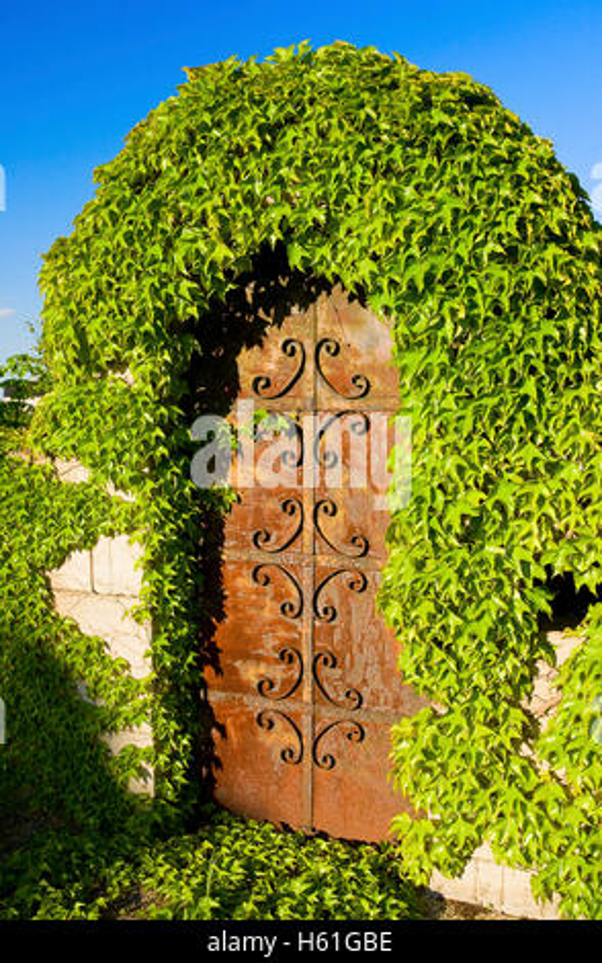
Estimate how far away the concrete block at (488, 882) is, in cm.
326.4
